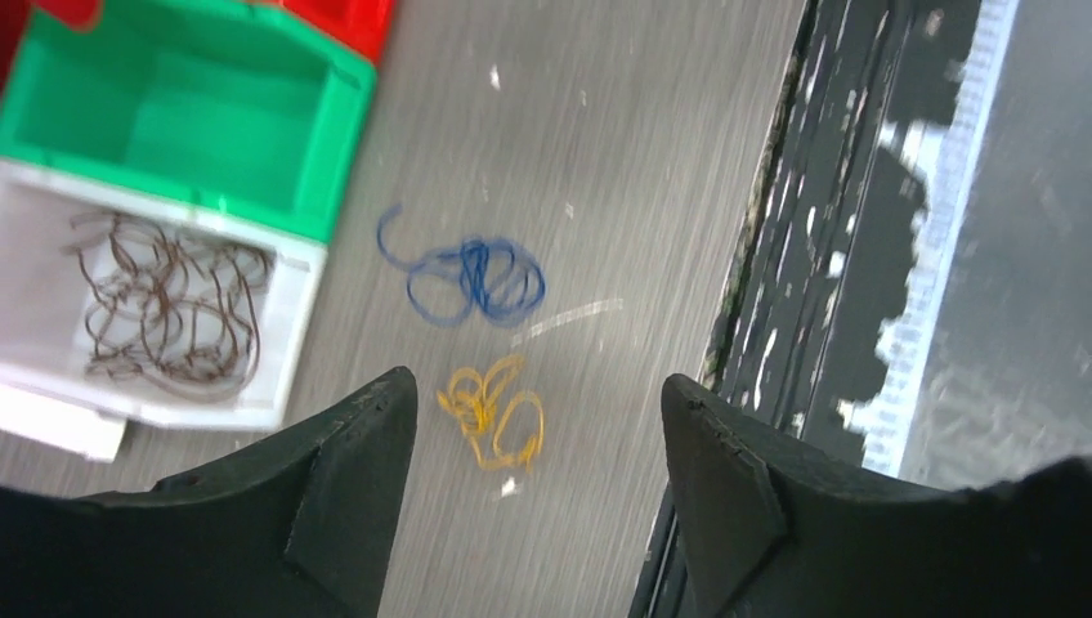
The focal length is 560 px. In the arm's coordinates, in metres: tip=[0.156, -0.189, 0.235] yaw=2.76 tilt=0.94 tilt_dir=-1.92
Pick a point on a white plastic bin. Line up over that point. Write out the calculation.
White plastic bin: at (47, 296)
Going straight down, the gripper lands at: (559, 362)
Error right in the image ≈ -0.329 m
Error up in the image ≈ 0.043 m
Image right, in the arm's axes = (cos(yaw), sin(yaw)) = (cos(2.76), sin(2.76)) = (-0.928, 0.372)
Image up, in the arm's axes = (-sin(yaw), cos(yaw)) = (-0.372, -0.928)
Move = error right × image right + error up × image up = -0.329 × (-0.928, 0.372) + 0.043 × (-0.372, -0.928) = (0.289, -0.162) m
Target = tip + move = (0.156, -0.189) + (0.289, -0.162) = (0.445, -0.351) m
Distance to move = √(0.289² + (-0.162)²) = 0.331 m
Lined up already (within 0.02 m)? 0.331 ≥ 0.02, so no
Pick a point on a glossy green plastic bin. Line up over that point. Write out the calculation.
Glossy green plastic bin: at (195, 106)
Going straight down, the gripper lands at: (559, 362)
Error right in the image ≈ -0.257 m
Error up in the image ≈ 0.180 m
Image right, in the arm's axes = (cos(yaw), sin(yaw)) = (cos(2.76), sin(2.76)) = (-0.928, 0.372)
Image up, in the arm's axes = (-sin(yaw), cos(yaw)) = (-0.372, -0.928)
Move = error right × image right + error up × image up = -0.257 × (-0.928, 0.372) + 0.180 × (-0.372, -0.928) = (0.172, -0.263) m
Target = tip + move = (0.156, -0.189) + (0.172, -0.263) = (0.328, -0.452) m
Distance to move = √(0.172² + (-0.263)²) = 0.314 m
Lined up already (within 0.02 m)? 0.314 ≥ 0.02, so no
